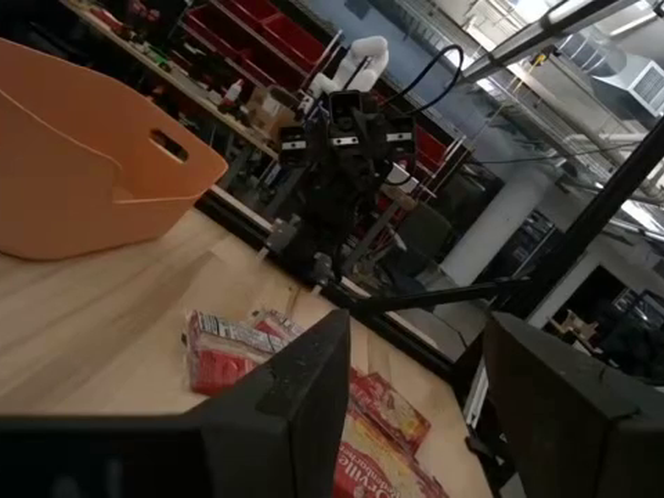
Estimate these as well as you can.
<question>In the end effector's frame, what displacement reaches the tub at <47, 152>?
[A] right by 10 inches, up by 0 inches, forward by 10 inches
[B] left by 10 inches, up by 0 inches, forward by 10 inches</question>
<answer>B</answer>
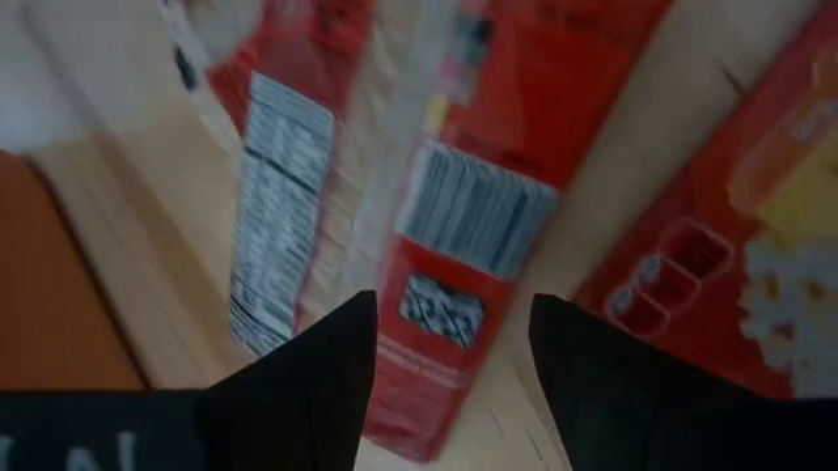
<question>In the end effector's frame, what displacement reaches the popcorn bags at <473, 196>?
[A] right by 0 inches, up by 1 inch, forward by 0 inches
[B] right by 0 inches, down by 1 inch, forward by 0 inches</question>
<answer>A</answer>
